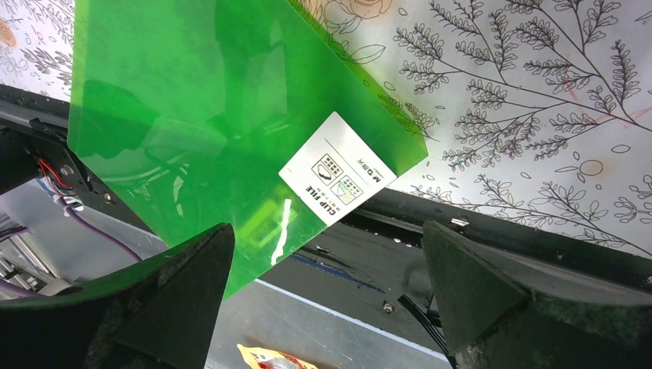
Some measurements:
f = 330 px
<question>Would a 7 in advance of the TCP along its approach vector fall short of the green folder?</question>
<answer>no</answer>
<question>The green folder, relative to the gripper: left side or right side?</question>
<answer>left</answer>
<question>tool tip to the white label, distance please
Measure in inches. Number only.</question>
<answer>2.7</answer>
